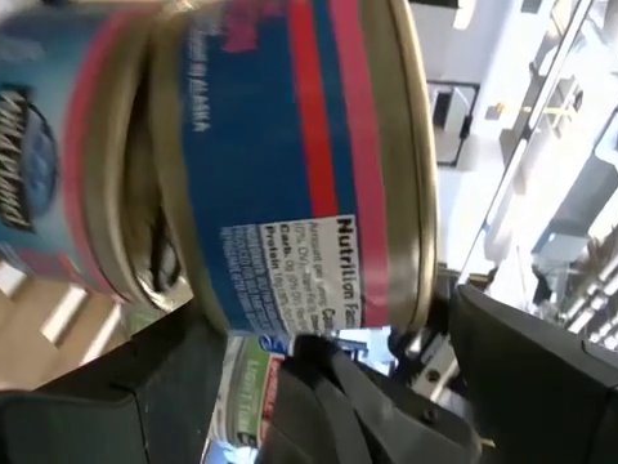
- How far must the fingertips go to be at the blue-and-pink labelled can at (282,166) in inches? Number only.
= 2
